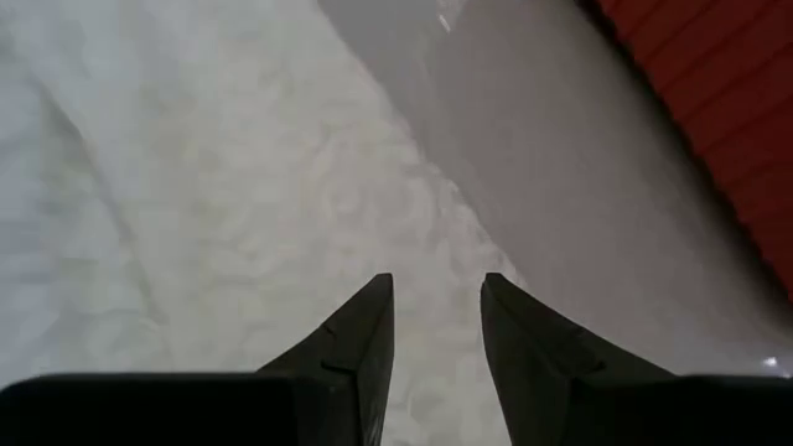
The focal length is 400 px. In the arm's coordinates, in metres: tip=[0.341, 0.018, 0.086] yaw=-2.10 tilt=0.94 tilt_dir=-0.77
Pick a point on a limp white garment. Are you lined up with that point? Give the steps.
Limp white garment: at (221, 185)
Spot straight below the gripper: (363, 357)
Error right in the picture ≈ -0.074 m
Error up in the picture ≈ 0.073 m
Picture right, in the arm's axes = (cos(yaw), sin(yaw)) = (cos(-2.10), sin(-2.10)) = (-0.505, -0.863)
Picture up, in the arm's axes = (-sin(yaw), cos(yaw)) = (0.863, -0.505)
Move = error right · picture right + error up · picture up = -0.074 · (-0.505, -0.863) + 0.073 · (0.863, -0.505) = (0.100, 0.027) m
Goal = tip + move = (0.341, 0.018) + (0.100, 0.027) = (0.441, 0.045) m
Distance to move = √(0.100² + 0.027²) = 0.104 m
Lined up (within 0.02 m)? 0.104 ≥ 0.02, so no
